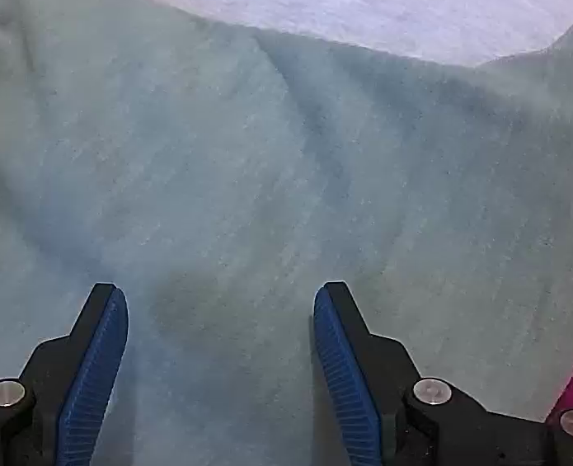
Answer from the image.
**What's the spatial distance between the point at (x=438, y=208) and the point at (x=264, y=109), in cm? Format: JSON**
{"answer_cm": 6.3}

**Tell me the distance from the viewpoint to the point at (x=40, y=59). (Unit: cm) Format: JSON**
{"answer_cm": 17.1}

**What depth does the camera see the point at (x=264, y=109) at, in cm? Format: JSON**
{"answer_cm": 15.9}

**depth check: the point at (x=429, y=319) vs the point at (x=274, y=39), which is farther
Format: JSON**
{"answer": "point at (x=274, y=39)"}

